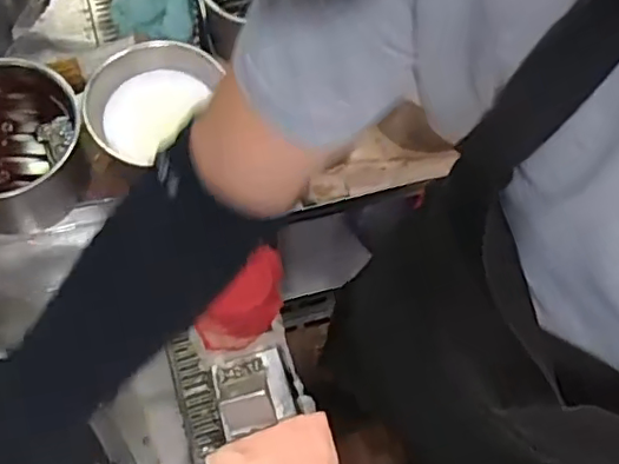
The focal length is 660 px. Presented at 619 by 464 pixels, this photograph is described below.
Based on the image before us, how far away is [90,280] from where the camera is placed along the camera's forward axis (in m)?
0.44

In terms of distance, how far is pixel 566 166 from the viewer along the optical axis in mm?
291

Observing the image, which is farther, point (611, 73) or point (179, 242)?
point (179, 242)

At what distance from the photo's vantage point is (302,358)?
144.5cm

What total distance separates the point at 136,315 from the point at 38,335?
0.07 meters

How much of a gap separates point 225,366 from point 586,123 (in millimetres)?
514

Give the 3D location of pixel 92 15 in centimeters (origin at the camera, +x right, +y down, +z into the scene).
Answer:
(-31.6, -31.3, 92.9)

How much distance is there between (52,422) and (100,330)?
72 millimetres

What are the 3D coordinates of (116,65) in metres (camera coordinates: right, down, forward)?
(-0.231, -0.198, 0.765)

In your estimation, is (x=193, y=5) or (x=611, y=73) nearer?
(x=611, y=73)

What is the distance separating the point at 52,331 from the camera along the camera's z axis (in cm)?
44.1

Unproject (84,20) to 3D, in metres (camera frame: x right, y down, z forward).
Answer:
(-0.328, -0.306, 0.928)

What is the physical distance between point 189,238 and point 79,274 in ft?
0.26

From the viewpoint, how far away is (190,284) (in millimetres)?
455

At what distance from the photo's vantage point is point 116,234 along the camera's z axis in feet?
1.42

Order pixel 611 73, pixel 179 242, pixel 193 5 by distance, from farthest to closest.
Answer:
pixel 193 5, pixel 179 242, pixel 611 73

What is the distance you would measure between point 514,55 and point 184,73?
1.917 feet

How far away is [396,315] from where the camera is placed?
0.79 m

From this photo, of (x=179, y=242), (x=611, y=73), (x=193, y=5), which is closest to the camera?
(x=611, y=73)

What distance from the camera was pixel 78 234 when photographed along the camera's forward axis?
810 millimetres

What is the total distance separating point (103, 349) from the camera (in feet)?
1.48

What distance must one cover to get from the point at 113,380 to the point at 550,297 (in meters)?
0.29
